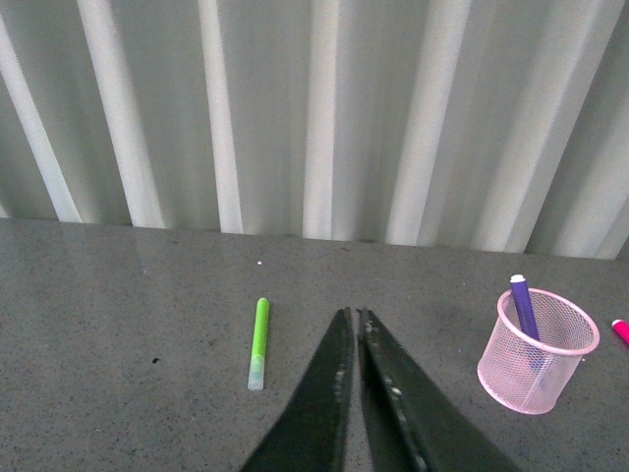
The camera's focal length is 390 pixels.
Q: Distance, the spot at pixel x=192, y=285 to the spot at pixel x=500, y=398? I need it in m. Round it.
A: 0.41
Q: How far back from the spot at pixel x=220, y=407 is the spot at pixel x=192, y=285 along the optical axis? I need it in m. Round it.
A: 0.16
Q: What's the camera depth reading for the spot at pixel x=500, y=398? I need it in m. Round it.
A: 0.40
